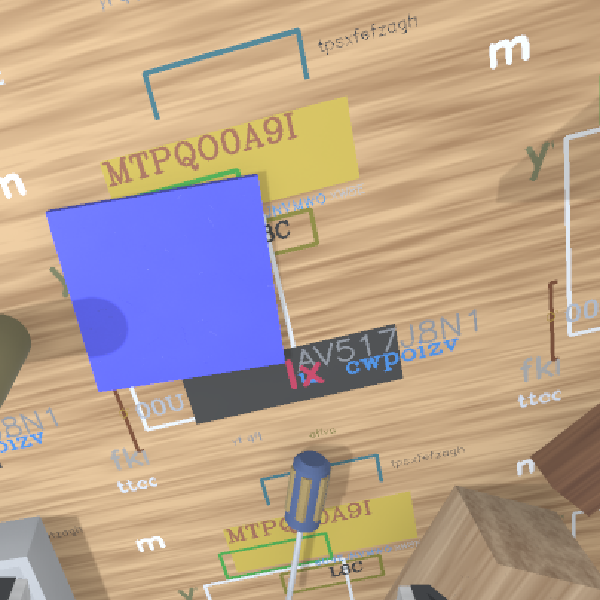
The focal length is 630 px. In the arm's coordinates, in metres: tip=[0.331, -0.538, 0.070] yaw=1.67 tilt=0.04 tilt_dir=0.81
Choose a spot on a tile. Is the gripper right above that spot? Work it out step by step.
Tile: at (171, 282)
Spot straight below the gripper: (207, 282)
Error right in the picture ~ -0.015 m
Error up in the picture ~ -0.001 m
Picture right, in the arm's axes = (cos(yaw), sin(yaw)) = (cos(1.67), sin(1.67)) = (-0.099, 0.995)
Picture up, in the arm's axes = (-sin(yaw), cos(yaw)) = (-0.995, -0.099)
Move = error right * picture right + error up * picture up = -0.015 * (-0.099, 0.995) + (-0.001) * (-0.995, -0.099) = (0.002, -0.015) m
New position = tip + move = (0.331, -0.538) + (0.002, -0.015) = (0.333, -0.553) m
Distance to move = sqrt(0.002**2 + (-0.015)**2) = 0.015 m
Lined up (within 0.02 m)? 0.015 < 0.02, so yes
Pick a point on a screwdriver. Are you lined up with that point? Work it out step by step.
Screwdriver: at (305, 501)
Spot straight below the gripper: (207, 282)
Error right in the picture ~ 0.049 m
Error up in the picture ~ -0.108 m
Picture right, in the arm's axes = (cos(yaw), sin(yaw)) = (cos(1.67), sin(1.67)) = (-0.099, 0.995)
Picture up, in the arm's axes = (-sin(yaw), cos(yaw)) = (-0.995, -0.099)
Move = error right * picture right + error up * picture up = 0.049 * (-0.099, 0.995) + (-0.108) * (-0.995, -0.099) = (0.103, 0.059) m
New position = tip + move = (0.331, -0.538) + (0.103, 0.059) = (0.434, -0.479) m
Distance to move = sqrt(0.103**2 + 0.059**2) = 0.119 m
Lined up (within 0.02 m)? 0.119 >= 0.02, so no
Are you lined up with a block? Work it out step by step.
Block: at (496, 578)
Spot straight below the gripper: (207, 282)
Error right in the picture ~ 0.131 m
Error up in the picture ~ -0.125 m
Picture right, in the arm's axes = (cos(yaw), sin(yaw)) = (cos(1.67), sin(1.67)) = (-0.099, 0.995)
Picture up, in the arm's axes = (-sin(yaw), cos(yaw)) = (-0.995, -0.099)
Move = error right * picture right + error up * picture up = 0.131 * (-0.099, 0.995) + (-0.125) * (-0.995, -0.099) = (0.111, 0.143) m
New position = tip + move = (0.331, -0.538) + (0.111, 0.143) = (0.442, -0.395) m
Distance to move = sqrt(0.111**2 + 0.143**2) = 0.181 m
Lined up (within 0.02 m)? 0.181 >= 0.02, so no
